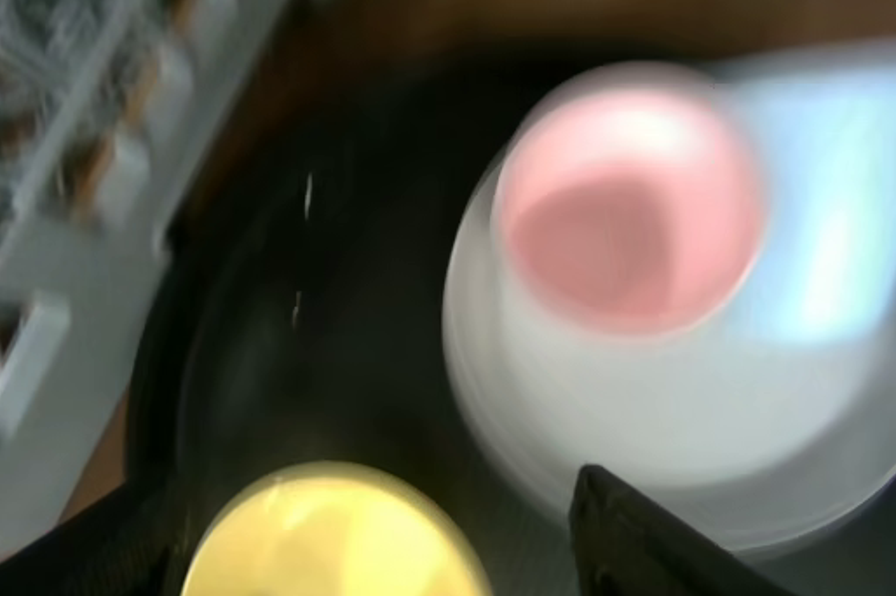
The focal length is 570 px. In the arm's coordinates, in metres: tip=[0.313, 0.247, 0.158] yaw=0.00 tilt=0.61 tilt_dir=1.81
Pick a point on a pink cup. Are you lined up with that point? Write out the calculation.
Pink cup: pixel (630, 197)
Where the gripper would land if it went straight down: (435, 419)
Gap right in the image ≈ 0.086 m
Gap up in the image ≈ 0.098 m
Image right, in the arm's axes = (cos(yaw), sin(yaw)) = (cos(0.00), sin(0.00)) = (1.000, 0.000)
Image up, in the arm's axes = (-sin(yaw), cos(yaw)) = (0.000, 1.000)
Move = gap right × image right + gap up × image up = 0.086 × (1.000, 0.000) + 0.098 × (0.000, 1.000) = (0.086, 0.098) m
Goal = tip + move = (0.313, 0.247) + (0.086, 0.098) = (0.399, 0.345) m
Length of the move = √(0.086² + 0.098²) = 0.130 m
Lined up (within 0.02 m)? 0.130 ≥ 0.02, so no
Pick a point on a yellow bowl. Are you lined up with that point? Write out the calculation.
Yellow bowl: pixel (328, 532)
Where the gripper would land if it went straight down: (435, 419)
Gap right in the image ≈ -0.041 m
Gap up in the image ≈ -0.043 m
Image right, in the arm's axes = (cos(yaw), sin(yaw)) = (cos(0.00), sin(0.00)) = (1.000, 0.000)
Image up, in the arm's axes = (-sin(yaw), cos(yaw)) = (0.000, 1.000)
Move = gap right × image right + gap up × image up = -0.041 × (1.000, 0.000) + (-0.043) × (0.000, 1.000) = (-0.041, -0.043) m
Goal = tip + move = (0.313, 0.247) + (-0.041, -0.043) = (0.272, 0.204) m
Length of the move = √((-0.041)² + (-0.043)²) = 0.059 m
Lined up (within 0.02 m)? 0.059 ≥ 0.02, so no
